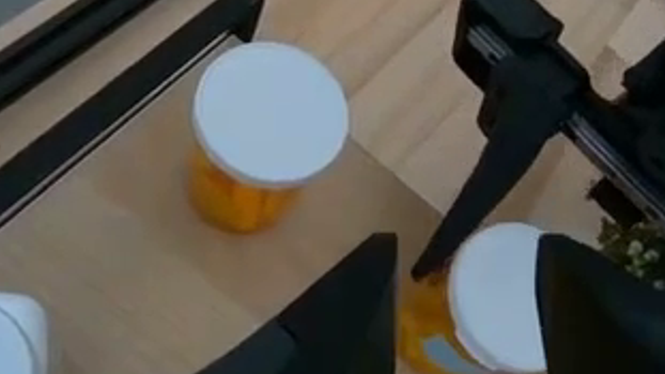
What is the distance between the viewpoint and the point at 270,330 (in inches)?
2.92

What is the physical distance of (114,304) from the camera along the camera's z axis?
23.9 cm

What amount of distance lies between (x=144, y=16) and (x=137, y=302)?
0.24 metres

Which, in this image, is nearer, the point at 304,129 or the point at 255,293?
the point at 304,129

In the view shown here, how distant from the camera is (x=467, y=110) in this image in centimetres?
48.1

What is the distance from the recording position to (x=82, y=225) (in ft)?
0.80

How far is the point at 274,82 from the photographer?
0.682ft

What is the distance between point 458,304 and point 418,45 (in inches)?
12.28

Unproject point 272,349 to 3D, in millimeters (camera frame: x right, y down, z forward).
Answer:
(-6, 16, 70)

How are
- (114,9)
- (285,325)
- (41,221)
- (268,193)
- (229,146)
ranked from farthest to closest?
(114,9), (41,221), (268,193), (229,146), (285,325)

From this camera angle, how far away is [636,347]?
69 millimetres

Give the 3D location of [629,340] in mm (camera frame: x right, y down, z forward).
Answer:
(31, 16, 70)

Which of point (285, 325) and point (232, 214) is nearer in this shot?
point (285, 325)

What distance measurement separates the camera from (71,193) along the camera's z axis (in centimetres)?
24.8

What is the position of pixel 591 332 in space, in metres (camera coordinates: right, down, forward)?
(0.031, 0.018, 0.082)

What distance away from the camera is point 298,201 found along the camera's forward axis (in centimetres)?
26.9

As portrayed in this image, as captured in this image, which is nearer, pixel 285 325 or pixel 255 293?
pixel 285 325

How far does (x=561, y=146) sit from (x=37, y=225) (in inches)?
14.31

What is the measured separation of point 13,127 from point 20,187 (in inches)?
6.54

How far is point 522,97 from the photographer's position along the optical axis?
9.10 inches

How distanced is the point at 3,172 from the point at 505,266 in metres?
0.17

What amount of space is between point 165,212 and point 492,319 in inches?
4.75

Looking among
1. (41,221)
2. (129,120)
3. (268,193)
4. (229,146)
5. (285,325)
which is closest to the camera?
(285,325)
